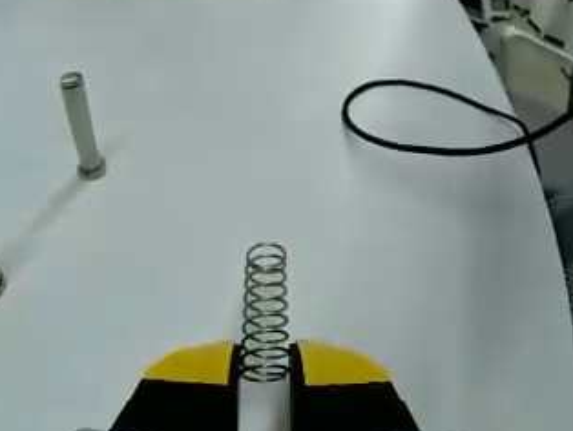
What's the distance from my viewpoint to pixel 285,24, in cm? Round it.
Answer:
Somewhere near 37 centimeters.
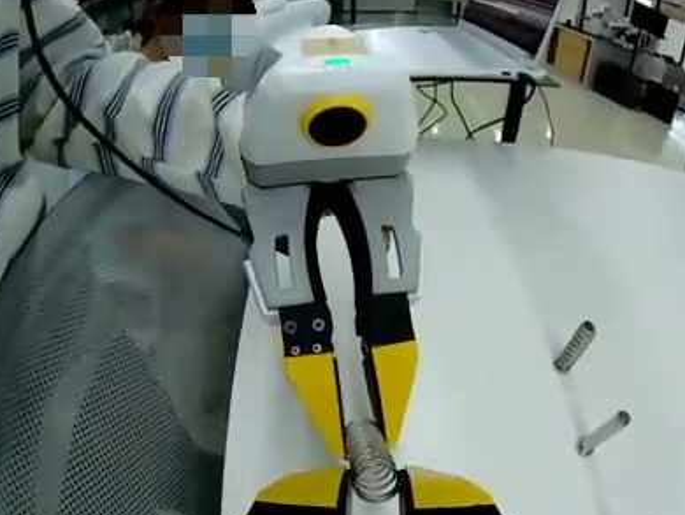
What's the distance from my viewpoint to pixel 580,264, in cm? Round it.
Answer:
Somewhere near 36 centimeters.
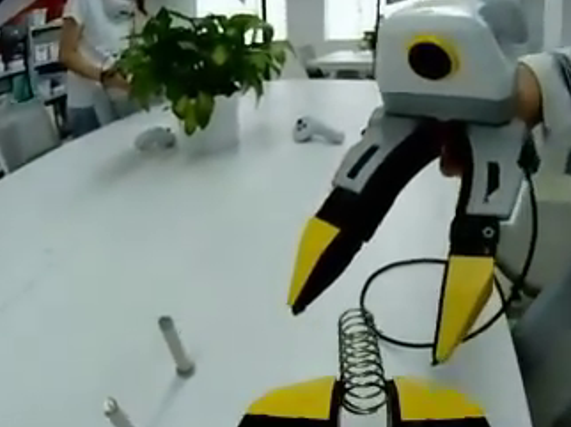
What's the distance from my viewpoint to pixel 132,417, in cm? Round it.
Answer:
Somewhere near 25 centimeters.
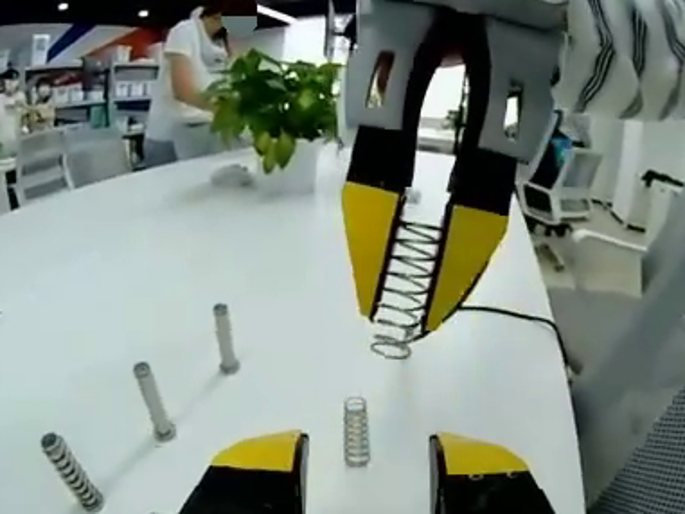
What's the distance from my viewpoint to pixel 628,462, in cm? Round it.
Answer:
Somewhere near 18 centimeters.
